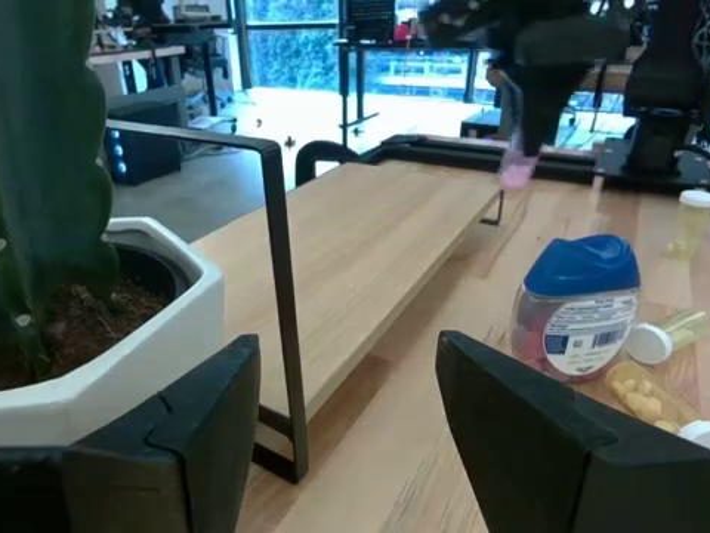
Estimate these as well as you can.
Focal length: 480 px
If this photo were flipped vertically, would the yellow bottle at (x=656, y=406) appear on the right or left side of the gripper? right
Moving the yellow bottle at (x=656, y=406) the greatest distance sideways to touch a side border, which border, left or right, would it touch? left
